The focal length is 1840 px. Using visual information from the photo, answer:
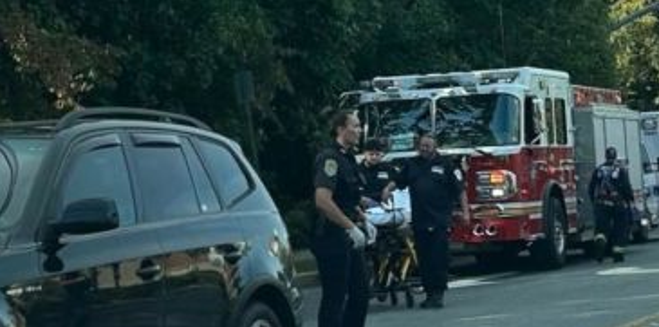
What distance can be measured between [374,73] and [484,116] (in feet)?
35.3

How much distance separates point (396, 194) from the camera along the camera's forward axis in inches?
806

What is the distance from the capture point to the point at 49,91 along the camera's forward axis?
21685 mm

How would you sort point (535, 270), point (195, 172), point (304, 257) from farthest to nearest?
1. point (304, 257)
2. point (535, 270)
3. point (195, 172)

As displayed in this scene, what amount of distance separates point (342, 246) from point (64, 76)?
30.3 ft

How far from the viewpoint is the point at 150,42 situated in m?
24.5

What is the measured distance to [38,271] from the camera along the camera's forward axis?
772 centimetres

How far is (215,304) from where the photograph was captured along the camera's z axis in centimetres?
912

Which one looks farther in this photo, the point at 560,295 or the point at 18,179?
the point at 560,295

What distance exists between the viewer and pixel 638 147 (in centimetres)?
3212

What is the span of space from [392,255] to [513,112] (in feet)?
17.3

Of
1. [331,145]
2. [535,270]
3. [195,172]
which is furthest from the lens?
[535,270]

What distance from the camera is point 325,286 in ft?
40.1

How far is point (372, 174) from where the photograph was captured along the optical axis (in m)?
18.4

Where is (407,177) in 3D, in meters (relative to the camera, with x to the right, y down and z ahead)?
(0.81, 0.15, 19.21)

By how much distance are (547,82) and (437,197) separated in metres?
7.04

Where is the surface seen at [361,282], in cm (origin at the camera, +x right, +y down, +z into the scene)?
(22, 80, 1237)

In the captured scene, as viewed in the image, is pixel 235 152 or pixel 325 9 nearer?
pixel 235 152

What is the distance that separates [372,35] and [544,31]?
350 inches

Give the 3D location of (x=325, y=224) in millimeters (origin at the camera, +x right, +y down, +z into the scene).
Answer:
(-24, 404, 12131)

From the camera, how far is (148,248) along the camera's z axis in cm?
858

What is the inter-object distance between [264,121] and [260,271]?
2066 cm
